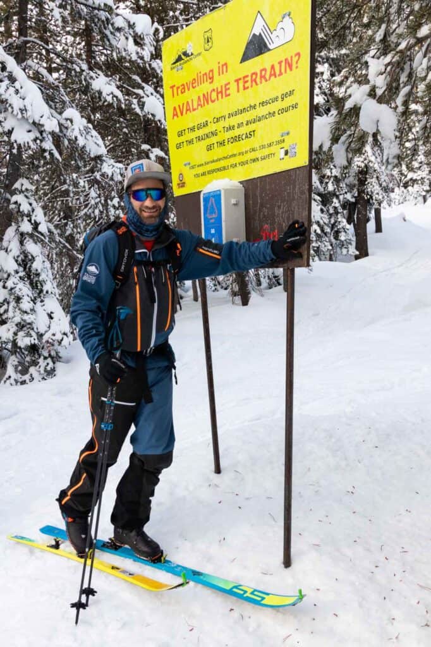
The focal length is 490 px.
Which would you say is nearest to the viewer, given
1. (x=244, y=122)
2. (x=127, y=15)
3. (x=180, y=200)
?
(x=244, y=122)

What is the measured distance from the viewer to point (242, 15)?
3.46 m

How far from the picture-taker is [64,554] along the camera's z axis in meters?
3.49

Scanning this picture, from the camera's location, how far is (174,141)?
4.37 meters

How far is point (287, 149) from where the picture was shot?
3244 millimetres

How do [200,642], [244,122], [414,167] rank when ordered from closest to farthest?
1. [200,642]
2. [244,122]
3. [414,167]

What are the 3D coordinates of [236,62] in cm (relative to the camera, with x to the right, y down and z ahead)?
(15, -190, 358)

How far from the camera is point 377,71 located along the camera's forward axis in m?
4.20

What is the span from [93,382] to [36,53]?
7.84 meters

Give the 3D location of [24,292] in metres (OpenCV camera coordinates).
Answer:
(-3.37, -0.54, 8.66)

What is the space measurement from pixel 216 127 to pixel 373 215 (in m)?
43.1

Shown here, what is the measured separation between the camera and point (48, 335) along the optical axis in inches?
350

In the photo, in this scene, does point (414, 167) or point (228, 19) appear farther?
point (414, 167)

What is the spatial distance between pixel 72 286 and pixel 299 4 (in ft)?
32.2

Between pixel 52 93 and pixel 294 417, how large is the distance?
23.9 ft

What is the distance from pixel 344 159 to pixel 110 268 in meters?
2.73

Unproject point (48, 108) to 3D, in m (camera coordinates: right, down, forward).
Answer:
(-2.76, -3.55, 8.11)

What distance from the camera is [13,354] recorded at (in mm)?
8984

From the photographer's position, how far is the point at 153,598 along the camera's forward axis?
3057 millimetres

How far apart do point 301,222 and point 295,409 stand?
3.81m

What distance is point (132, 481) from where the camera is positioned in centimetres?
346

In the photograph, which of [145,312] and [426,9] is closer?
[145,312]

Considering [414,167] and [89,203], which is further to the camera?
[89,203]
